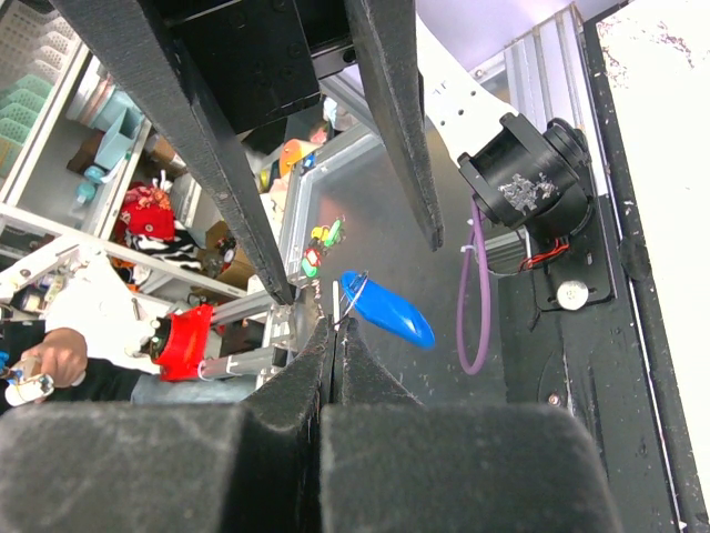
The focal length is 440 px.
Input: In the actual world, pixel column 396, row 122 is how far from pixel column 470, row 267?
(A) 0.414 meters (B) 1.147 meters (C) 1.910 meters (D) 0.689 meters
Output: A
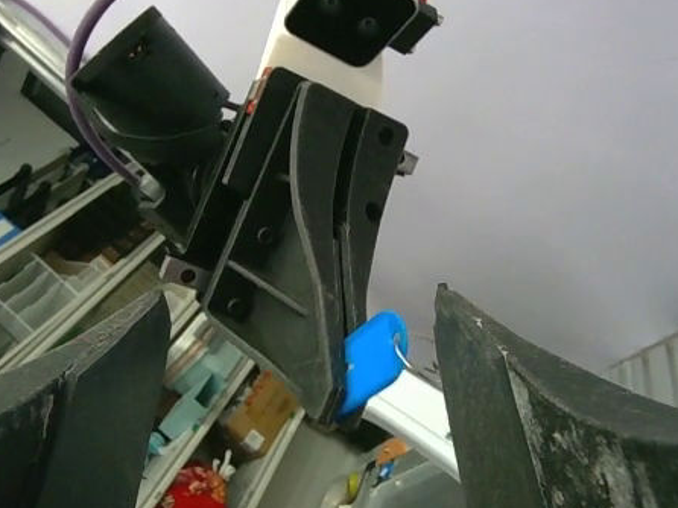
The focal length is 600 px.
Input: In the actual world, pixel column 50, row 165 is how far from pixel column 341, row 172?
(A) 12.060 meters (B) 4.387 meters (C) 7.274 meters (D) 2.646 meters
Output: D
